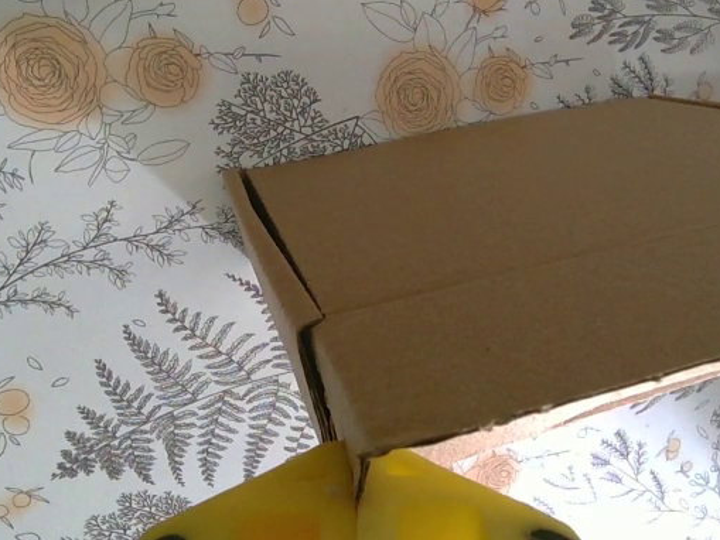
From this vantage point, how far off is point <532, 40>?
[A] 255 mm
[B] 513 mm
[A] 255 mm
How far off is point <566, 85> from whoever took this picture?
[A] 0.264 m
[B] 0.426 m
[A] 0.264 m
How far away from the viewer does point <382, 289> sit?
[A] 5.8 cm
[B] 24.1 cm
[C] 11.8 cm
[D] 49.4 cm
[C] 11.8 cm
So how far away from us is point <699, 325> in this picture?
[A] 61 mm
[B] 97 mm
[B] 97 mm
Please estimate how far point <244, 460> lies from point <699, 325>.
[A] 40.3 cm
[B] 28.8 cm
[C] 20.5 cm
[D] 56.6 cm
[C] 20.5 cm
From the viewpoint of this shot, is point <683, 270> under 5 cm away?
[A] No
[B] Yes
[A] No
